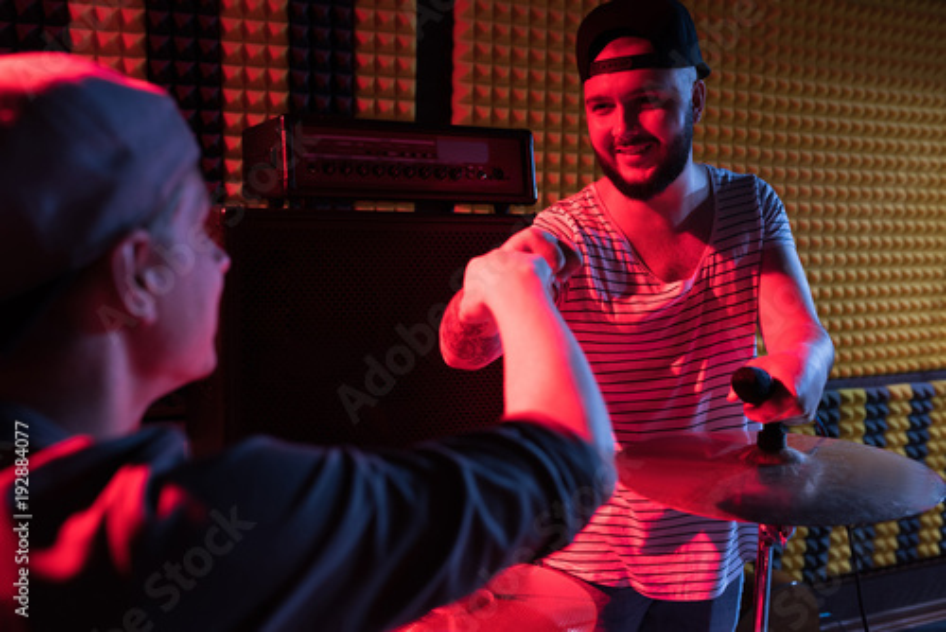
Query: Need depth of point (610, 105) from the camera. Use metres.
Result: 2.45 metres.
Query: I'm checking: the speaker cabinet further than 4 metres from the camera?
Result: No.
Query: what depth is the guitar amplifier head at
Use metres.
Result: 2.47 metres.
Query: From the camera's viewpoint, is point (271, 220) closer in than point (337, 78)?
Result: Yes.
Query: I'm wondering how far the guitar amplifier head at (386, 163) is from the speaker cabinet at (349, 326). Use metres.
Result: 0.35 metres.
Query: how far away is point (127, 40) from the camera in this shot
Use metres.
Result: 2.98 metres.
